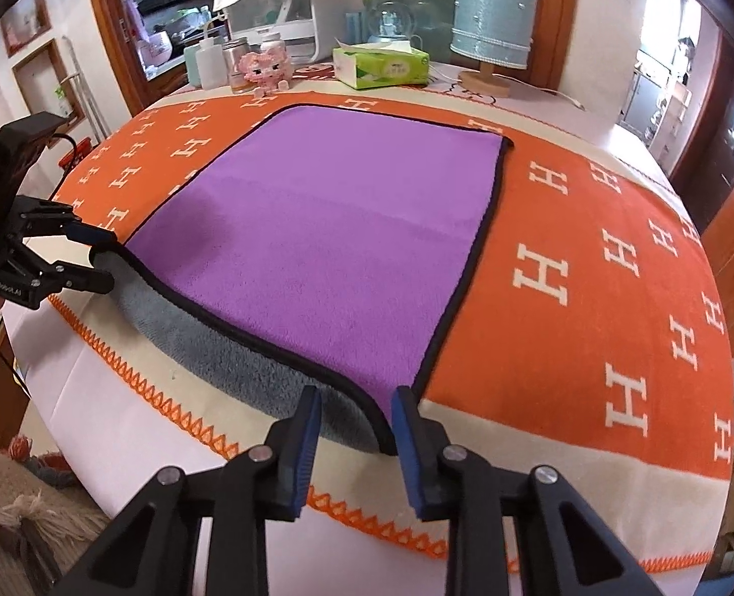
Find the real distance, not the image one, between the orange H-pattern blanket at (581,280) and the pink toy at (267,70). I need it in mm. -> About 519 mm apart.
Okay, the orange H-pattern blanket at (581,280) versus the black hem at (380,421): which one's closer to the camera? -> That's the black hem.
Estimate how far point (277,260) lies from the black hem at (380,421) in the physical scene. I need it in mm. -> My estimate is 135 mm.
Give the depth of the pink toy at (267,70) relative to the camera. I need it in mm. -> Maybe 384 mm.
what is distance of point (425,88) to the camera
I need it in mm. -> 417 mm, roughly.
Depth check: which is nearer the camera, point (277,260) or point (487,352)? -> It looks like point (487,352) is nearer.
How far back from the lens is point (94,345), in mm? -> The camera is 178 mm from point (94,345).
